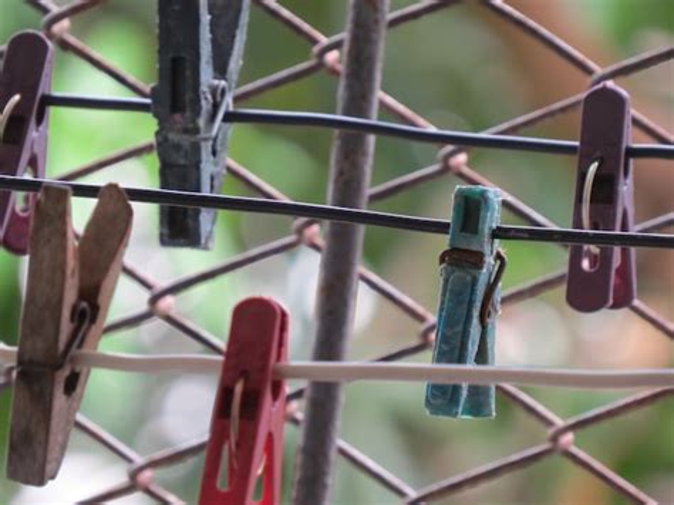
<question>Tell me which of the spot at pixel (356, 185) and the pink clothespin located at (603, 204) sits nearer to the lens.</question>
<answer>The pink clothespin located at (603, 204)</answer>
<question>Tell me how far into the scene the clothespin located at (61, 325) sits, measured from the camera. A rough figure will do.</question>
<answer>Approximately 52 centimeters</answer>
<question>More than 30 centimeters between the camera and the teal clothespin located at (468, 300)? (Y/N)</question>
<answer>Y</answer>
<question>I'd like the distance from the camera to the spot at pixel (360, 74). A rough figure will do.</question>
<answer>Approximately 68 centimeters</answer>
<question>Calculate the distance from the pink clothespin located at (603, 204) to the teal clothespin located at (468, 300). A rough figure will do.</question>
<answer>Approximately 6 centimeters</answer>
